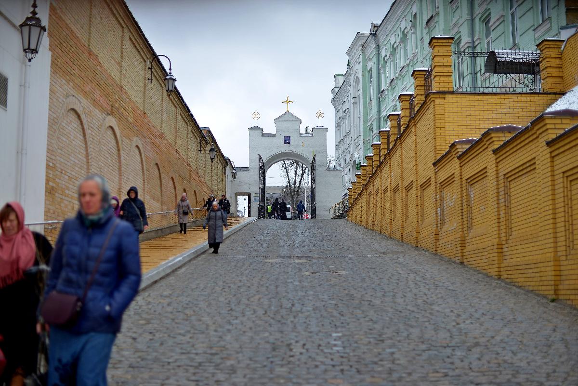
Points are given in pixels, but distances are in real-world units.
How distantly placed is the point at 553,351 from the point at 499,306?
2483mm

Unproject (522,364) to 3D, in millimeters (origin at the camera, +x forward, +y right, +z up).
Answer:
(6000, 2211, -1624)

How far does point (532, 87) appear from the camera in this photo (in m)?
16.6

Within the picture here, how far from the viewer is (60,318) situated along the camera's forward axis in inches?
151

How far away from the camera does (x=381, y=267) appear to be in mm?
13641

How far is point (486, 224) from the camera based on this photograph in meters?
12.7

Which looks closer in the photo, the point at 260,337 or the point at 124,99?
the point at 260,337

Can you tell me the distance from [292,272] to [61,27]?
7.19m

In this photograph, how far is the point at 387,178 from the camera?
76.6 feet

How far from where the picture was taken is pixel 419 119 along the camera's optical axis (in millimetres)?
17703

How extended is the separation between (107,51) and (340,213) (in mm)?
27050

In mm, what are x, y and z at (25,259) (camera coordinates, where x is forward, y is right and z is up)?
(4871, -2028, -507)

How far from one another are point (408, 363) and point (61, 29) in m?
10.9

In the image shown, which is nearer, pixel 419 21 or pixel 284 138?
pixel 419 21

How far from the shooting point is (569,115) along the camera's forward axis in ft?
31.6

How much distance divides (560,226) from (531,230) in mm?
1125

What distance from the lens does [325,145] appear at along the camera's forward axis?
2217 inches

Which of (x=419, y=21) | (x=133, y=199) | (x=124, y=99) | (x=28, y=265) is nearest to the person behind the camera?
(x=28, y=265)

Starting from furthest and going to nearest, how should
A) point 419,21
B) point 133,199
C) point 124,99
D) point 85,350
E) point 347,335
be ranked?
point 419,21 → point 124,99 → point 133,199 → point 347,335 → point 85,350

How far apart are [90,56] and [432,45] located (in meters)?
8.60

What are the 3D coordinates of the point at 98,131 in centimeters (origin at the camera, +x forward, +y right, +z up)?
(1648, -496, 160)

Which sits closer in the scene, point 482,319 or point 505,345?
point 505,345

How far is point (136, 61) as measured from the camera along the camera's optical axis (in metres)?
20.8
